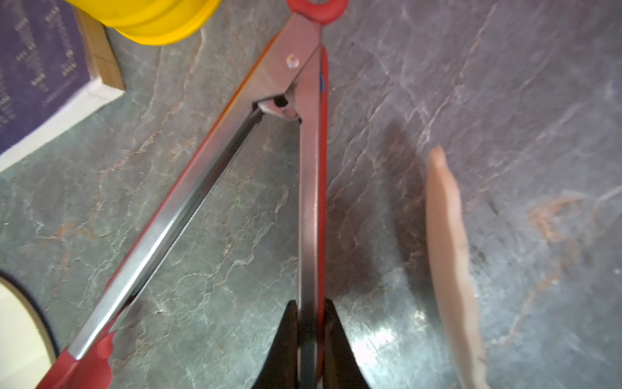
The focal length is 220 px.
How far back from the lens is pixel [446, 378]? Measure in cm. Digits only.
9.8
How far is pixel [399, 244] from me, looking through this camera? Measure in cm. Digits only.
9.9
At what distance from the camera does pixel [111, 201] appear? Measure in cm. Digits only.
13.1
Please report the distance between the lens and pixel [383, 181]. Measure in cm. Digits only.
9.9
